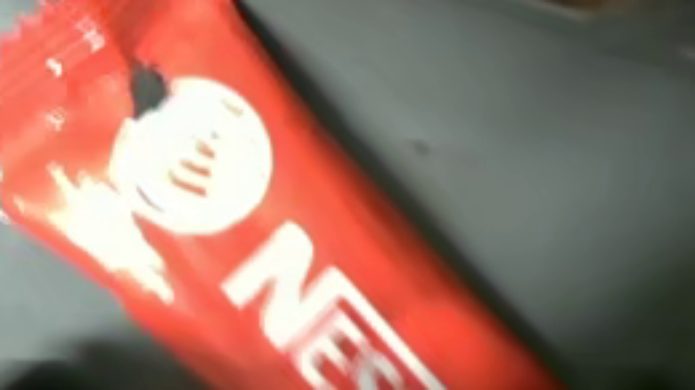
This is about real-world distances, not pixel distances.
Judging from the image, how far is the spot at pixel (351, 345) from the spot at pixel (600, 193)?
That's roughly 35 millimeters.

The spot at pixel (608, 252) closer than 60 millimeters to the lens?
no

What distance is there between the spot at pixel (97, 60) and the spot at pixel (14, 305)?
30 millimeters or so.

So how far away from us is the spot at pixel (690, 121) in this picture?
The camera is 103 millimeters from the spot at pixel (690, 121).

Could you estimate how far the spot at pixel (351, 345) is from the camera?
The spot at pixel (351, 345) sits about 91 millimeters away.

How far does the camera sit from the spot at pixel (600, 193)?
About 102 millimeters.

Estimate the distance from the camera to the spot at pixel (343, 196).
Somewhere near 91 millimeters.

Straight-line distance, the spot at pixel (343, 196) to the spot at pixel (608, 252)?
approx 34 millimeters

